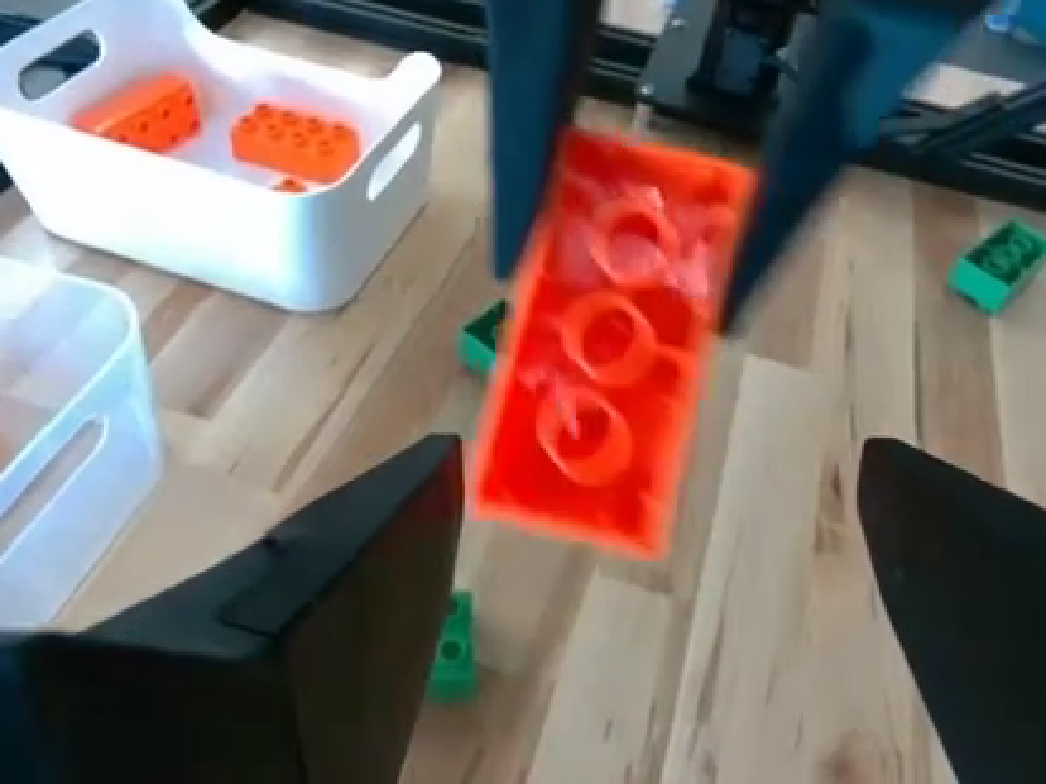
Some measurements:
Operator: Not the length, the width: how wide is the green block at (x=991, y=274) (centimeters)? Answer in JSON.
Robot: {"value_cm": 3.5}
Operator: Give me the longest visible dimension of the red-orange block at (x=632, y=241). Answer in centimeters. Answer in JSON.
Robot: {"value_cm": 6.0}
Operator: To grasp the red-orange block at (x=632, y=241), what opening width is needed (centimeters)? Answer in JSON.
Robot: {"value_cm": 2.9}
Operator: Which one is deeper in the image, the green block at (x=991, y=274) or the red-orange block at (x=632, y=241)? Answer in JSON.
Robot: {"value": "green block"}
